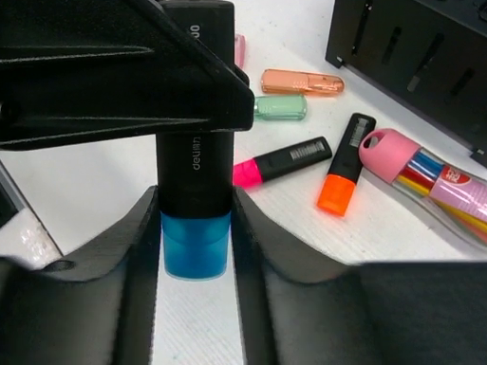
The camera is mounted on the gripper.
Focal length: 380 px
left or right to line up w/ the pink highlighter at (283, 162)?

right

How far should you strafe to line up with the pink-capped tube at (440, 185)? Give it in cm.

right 19.4

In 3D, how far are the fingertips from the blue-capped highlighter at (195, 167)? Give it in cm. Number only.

2.9

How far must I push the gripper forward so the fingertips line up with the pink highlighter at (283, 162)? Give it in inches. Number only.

5.2

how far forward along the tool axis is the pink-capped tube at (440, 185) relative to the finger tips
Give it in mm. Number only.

83

